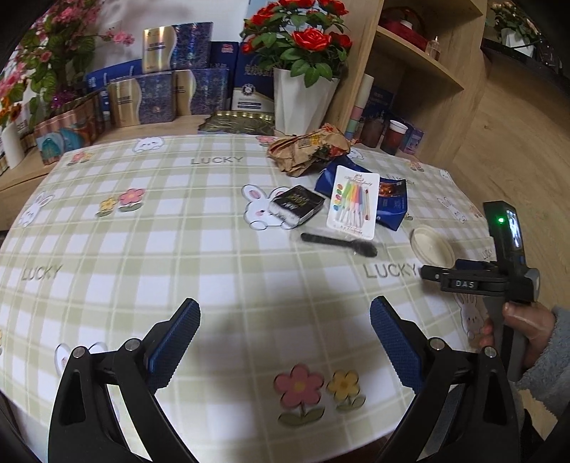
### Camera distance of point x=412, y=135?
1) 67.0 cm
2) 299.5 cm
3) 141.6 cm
1

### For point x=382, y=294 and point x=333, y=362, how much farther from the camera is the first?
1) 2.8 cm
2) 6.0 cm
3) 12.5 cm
2

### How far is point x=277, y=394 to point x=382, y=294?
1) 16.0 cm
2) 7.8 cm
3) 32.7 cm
1

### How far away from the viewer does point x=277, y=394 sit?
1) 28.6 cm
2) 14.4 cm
2

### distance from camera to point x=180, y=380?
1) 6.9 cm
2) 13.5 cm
2

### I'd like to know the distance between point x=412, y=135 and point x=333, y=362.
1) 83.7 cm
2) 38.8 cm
1

